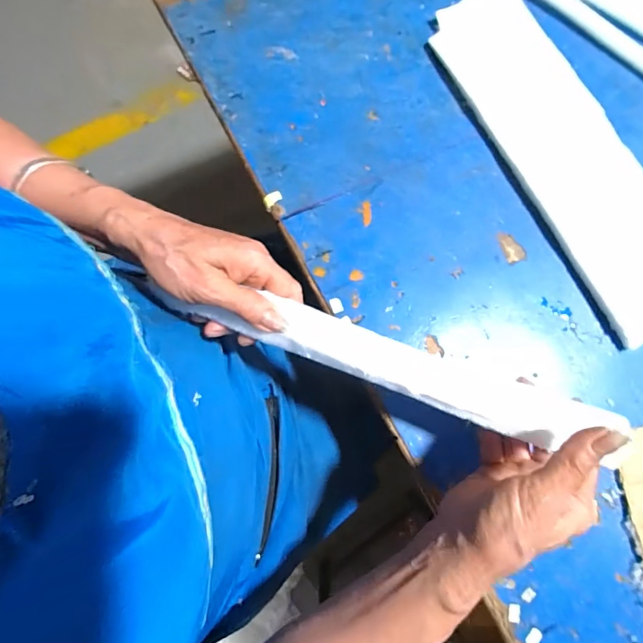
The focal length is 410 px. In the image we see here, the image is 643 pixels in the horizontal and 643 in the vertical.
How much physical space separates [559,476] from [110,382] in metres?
0.231

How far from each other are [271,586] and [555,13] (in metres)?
0.620

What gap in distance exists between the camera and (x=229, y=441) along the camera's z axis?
29.2 centimetres

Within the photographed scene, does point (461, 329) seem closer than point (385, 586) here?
No

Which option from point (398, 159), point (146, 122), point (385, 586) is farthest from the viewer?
point (146, 122)

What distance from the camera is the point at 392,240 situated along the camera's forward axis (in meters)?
0.365

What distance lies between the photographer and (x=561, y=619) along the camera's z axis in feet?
0.982

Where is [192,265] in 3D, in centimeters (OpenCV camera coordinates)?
(-8.0, -3.5, 26.2)

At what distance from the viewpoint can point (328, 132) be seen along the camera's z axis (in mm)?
390

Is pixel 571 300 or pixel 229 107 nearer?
pixel 571 300

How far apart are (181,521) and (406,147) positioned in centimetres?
35.3

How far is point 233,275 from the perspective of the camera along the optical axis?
0.277m

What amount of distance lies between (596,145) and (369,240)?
0.232 meters

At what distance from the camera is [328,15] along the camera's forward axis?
41.3cm

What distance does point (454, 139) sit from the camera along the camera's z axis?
383mm

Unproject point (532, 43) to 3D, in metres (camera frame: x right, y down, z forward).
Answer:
(0.207, -0.272, 0.381)

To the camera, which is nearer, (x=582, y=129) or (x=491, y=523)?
(x=491, y=523)

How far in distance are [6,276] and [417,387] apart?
22.4 centimetres

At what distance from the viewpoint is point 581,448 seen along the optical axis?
0.212 meters

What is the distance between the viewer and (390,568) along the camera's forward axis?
0.853 feet

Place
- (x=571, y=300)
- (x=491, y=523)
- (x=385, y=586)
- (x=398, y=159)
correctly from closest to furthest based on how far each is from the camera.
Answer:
1. (x=491, y=523)
2. (x=385, y=586)
3. (x=571, y=300)
4. (x=398, y=159)

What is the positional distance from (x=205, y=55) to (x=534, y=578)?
0.546m

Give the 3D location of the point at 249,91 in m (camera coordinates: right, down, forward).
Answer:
(-0.068, -0.222, 0.398)
